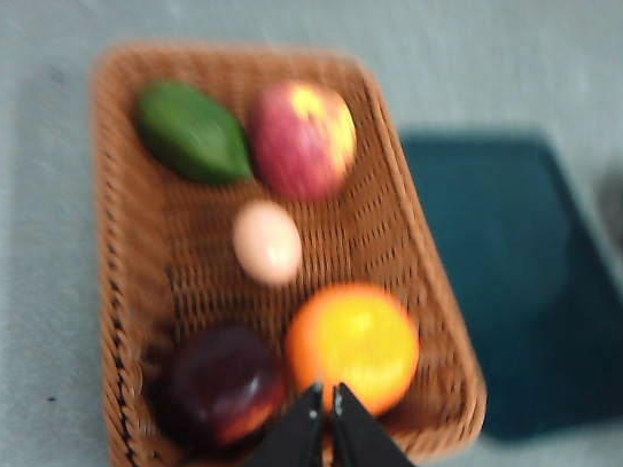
What gripper opening do I need for the green vegetable located at 188,131? No need to be exact. Tell me briefly.
=> Side to side, the width of the green vegetable located at 188,131 is about 5 cm.
Check whether the dark maroon apple located at 222,387 measures more than 2.7 cm from side to side. Write 1 for yes and 0 for no.
=> 1
Judging by the image, how wide do you think the red apple located at 301,123 is? No need to be exact. Tell me briefly.
=> The red apple located at 301,123 has a width of 7 cm.
